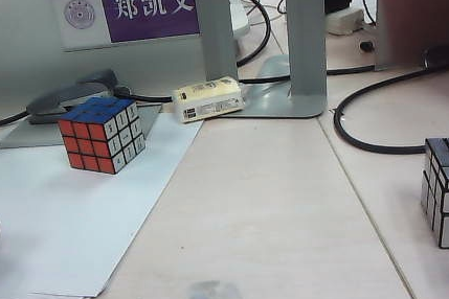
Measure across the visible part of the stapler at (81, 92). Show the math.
True span: about 12.4 cm
Edges: (29, 118), (115, 76)
Span in pixels = sqrt((115 - 29)^2 + (118 - 76)^2) = 96 px
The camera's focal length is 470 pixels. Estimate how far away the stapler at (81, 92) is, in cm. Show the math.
Distance from the camera = focal length * true span / span in pixels = 470 * 12.4 / 96 = 60.7 cm
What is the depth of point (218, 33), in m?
0.586
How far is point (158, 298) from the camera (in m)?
0.321
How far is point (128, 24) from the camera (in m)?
0.591
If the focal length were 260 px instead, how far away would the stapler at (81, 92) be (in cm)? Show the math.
Distance from the camera = focal length * true span / span in pixels = 260 * 12.4 / 96 = 33.6 cm
